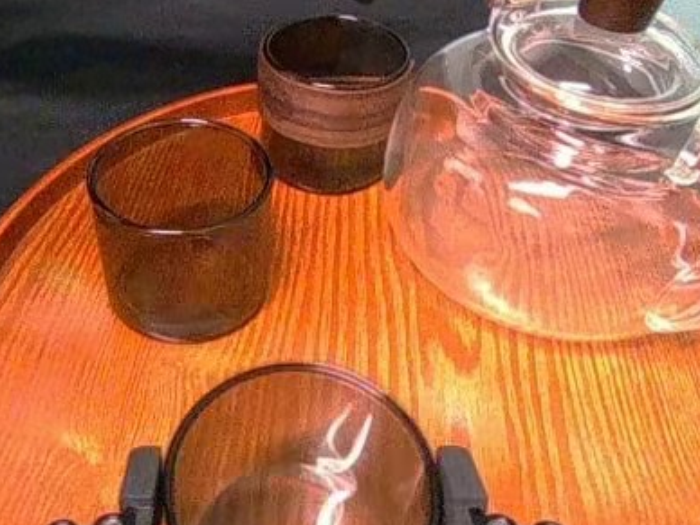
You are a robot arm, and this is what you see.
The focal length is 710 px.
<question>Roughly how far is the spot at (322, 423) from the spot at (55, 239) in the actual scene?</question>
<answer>166 millimeters.</answer>
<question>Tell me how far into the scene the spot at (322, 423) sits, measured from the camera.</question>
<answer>200 millimeters.</answer>
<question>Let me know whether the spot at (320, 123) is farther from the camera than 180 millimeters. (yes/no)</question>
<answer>Yes.</answer>
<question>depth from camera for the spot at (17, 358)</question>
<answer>253 millimeters.</answer>
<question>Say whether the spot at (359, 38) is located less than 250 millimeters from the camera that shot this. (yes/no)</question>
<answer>No.</answer>
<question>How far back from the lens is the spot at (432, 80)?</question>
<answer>286 millimeters.</answer>
